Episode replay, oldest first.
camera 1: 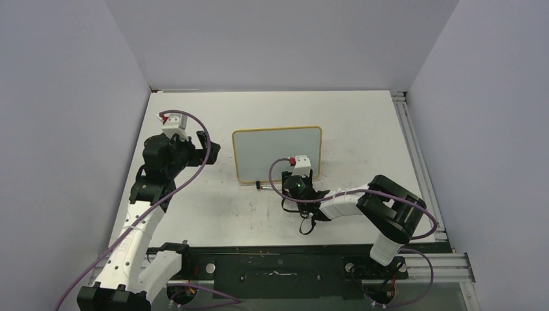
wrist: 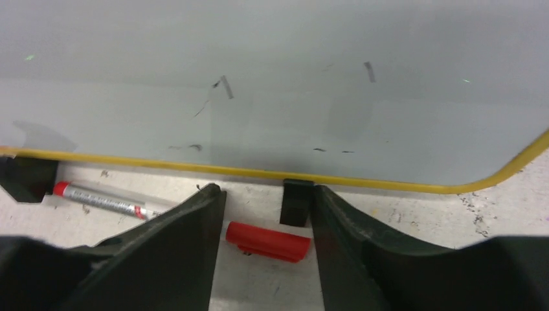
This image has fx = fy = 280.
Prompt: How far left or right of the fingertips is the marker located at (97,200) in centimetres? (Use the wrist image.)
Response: left 9.6 cm

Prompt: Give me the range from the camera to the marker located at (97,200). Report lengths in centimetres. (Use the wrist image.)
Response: 15.8 cm

